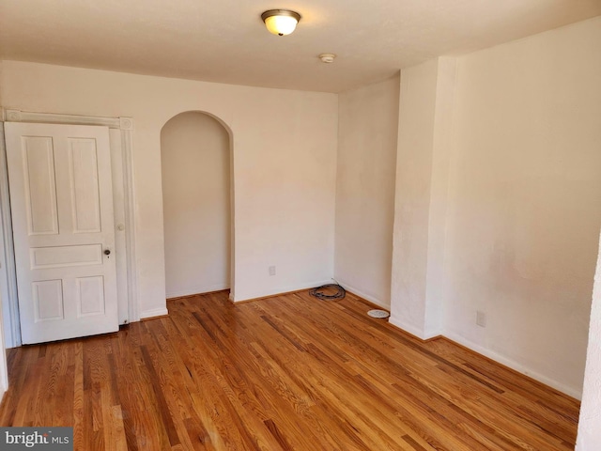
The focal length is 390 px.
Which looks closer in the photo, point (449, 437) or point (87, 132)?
point (449, 437)

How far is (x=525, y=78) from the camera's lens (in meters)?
2.86

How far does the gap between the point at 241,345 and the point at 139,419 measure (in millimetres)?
1168

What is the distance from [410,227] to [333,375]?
1544 mm

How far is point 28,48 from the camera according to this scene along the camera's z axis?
2998mm

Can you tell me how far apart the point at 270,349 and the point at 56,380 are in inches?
64.9

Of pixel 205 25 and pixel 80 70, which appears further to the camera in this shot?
pixel 80 70

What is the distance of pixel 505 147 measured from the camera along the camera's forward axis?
303cm

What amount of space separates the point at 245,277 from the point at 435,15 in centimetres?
331

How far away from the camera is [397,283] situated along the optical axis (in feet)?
12.8

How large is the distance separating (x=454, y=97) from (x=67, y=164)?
3.48m

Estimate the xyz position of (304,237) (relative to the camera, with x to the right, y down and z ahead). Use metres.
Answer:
(0.05, 0.15, 5.03)

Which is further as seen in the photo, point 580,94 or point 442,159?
point 442,159

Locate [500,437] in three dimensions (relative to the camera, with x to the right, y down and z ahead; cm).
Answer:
(120, 127, 233)

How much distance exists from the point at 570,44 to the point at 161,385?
146 inches

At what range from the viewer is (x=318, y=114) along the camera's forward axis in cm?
486

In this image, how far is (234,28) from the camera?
259 centimetres

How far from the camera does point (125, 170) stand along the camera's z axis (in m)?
3.82

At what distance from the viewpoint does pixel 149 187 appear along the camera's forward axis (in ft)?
13.0

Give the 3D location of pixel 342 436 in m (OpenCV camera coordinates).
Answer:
(0.25, 1.26, 2.33)

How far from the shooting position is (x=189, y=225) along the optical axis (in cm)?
480
